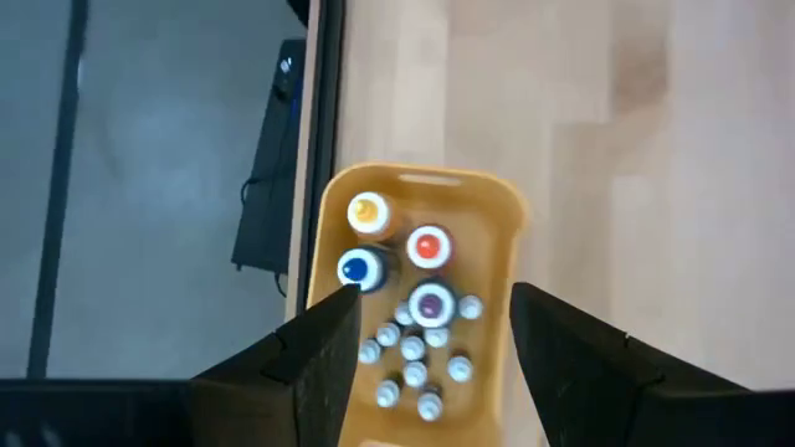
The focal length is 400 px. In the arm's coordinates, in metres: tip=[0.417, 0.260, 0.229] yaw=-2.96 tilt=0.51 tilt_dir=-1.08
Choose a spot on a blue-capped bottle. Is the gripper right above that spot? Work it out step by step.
Blue-capped bottle: at (368, 265)
Going straight down, the gripper lands at: (462, 287)
Error right in the image ≈ -0.056 m
Error up in the image ≈ 0.015 m
Image right, in the arm's axes = (cos(yaw), sin(yaw)) = (cos(-2.96), sin(-2.96)) = (-0.984, -0.181)
Image up, in the arm's axes = (-sin(yaw), cos(yaw)) = (0.181, -0.984)
Move = error right * image right + error up * image up = -0.056 * (-0.984, -0.181) + 0.015 * (0.181, -0.984) = (0.058, -0.005) m
Target = tip + move = (0.417, 0.260) + (0.058, -0.005) = (0.475, 0.255) m
Length of the move = sqrt(0.058^2 + (-0.005)^2) = 0.058 m
Lined up (within 0.02 m)? 0.058 >= 0.02, so no
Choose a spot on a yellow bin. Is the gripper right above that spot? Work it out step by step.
Yellow bin: at (465, 200)
Going straight down, the gripper lands at: (462, 287)
Error right in the image ≈ 0.005 m
Error up in the image ≈ 0.069 m
Image right, in the arm's axes = (cos(yaw), sin(yaw)) = (cos(-2.96), sin(-2.96)) = (-0.984, -0.181)
Image up, in the arm's axes = (-sin(yaw), cos(yaw)) = (0.181, -0.984)
Move = error right * image right + error up * image up = 0.005 * (-0.984, -0.181) + 0.069 * (0.181, -0.984) = (0.008, -0.069) m
Target = tip + move = (0.417, 0.260) + (0.008, -0.069) = (0.425, 0.191) m
Length of the move = sqrt(0.008^2 + (-0.069)^2) = 0.069 m
Lined up (within 0.02 m)? 0.069 >= 0.02, so no
